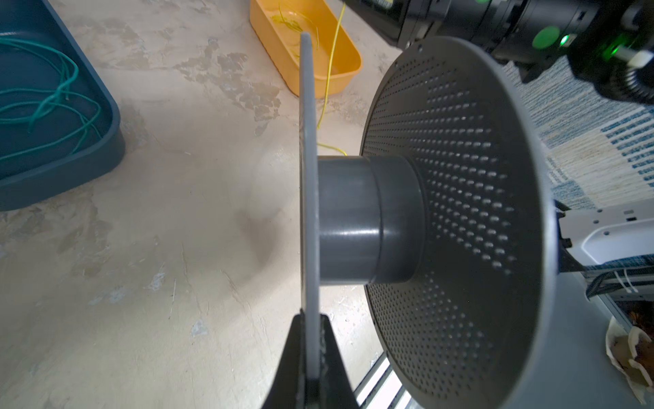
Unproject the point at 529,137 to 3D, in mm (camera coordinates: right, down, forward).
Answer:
(62, -16, 65)

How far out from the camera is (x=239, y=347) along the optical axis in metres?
0.269

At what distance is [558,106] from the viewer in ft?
1.705

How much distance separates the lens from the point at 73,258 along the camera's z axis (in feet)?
0.797

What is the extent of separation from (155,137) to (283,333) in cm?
30.2

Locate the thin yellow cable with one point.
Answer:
(329,70)

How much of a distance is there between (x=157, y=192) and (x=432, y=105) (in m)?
0.321

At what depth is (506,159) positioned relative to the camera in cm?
7.1

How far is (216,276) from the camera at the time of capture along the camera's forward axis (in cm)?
28.6

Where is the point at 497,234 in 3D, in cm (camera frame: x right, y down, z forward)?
(5.9, 1.1, 7.3)

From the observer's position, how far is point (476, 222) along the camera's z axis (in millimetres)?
81

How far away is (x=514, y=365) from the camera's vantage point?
0.069 m

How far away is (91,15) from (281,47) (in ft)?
0.950

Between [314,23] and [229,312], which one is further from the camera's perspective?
[314,23]

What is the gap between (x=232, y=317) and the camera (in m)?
0.277

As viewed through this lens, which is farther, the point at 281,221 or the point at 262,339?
the point at 281,221

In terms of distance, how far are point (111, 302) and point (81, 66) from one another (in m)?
0.262

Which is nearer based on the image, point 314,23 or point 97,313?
point 97,313
